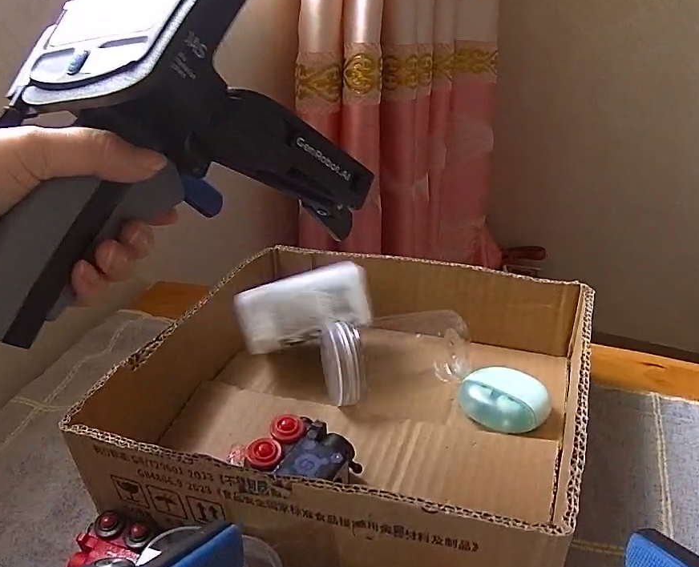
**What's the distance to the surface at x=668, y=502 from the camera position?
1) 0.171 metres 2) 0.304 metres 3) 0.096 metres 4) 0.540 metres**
2

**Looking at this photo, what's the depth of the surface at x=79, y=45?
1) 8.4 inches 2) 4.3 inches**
1

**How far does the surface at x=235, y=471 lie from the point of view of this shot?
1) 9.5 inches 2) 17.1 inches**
1

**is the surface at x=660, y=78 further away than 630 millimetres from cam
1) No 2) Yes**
2

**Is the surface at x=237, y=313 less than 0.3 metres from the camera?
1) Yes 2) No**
2

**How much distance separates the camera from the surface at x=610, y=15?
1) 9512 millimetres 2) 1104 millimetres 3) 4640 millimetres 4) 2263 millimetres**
2

